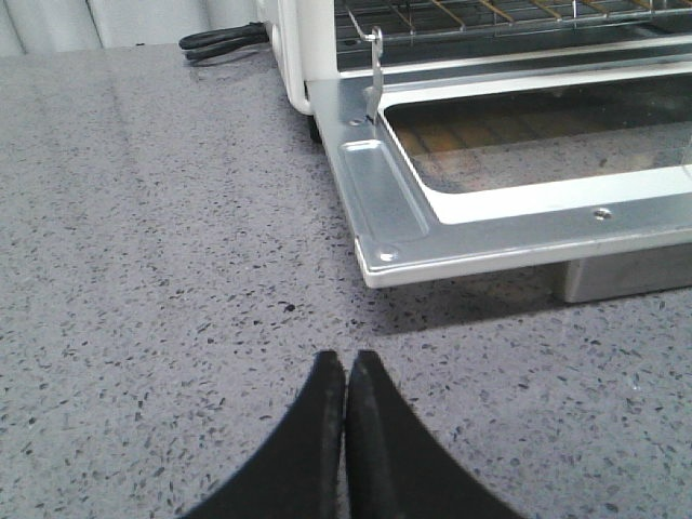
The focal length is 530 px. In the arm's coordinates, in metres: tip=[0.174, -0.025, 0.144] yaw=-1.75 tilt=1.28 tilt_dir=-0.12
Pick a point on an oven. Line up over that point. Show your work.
Oven: at (501, 134)
Spot straight below the gripper: (367, 488)
Offset right in the image ≈ 0.080 m
Offset up in the image ≈ 0.200 m
Image right, in the arm's axes = (cos(yaw), sin(yaw)) = (cos(-1.75), sin(-1.75)) = (-0.178, -0.984)
Image up, in the arm's axes = (-sin(yaw), cos(yaw)) = (0.984, -0.178)
Move = offset right × image right + offset up × image up = 0.080 × (-0.178, -0.984) + 0.200 × (0.984, -0.178) = (0.183, -0.114) m
New position = tip + move = (0.174, -0.025) + (0.183, -0.114) = (0.357, -0.139) m
Distance to move = √(0.183² + (-0.114)²) = 0.216 m
Lined up before the move (within 0.02 m)? 0.216 ≥ 0.02, so no
